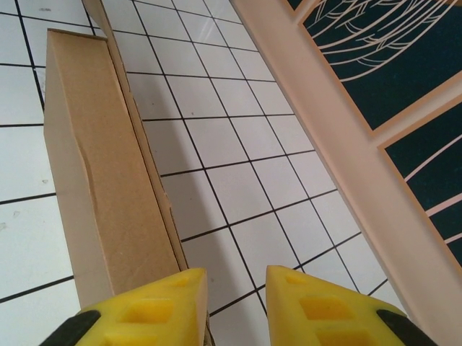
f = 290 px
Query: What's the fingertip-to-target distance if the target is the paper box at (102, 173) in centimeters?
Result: 15.3 cm
